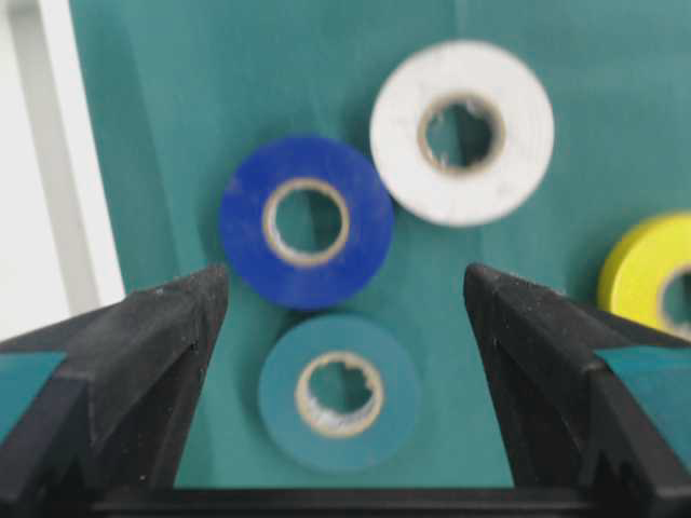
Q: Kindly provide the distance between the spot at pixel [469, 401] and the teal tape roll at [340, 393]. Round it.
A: roughly 6 cm
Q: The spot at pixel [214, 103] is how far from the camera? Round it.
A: roughly 31 cm
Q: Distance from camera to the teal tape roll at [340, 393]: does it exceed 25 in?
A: no
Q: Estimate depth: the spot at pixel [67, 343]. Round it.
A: roughly 11 cm
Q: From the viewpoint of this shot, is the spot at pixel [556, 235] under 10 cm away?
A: no
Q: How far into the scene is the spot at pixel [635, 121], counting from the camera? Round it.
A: roughly 30 cm
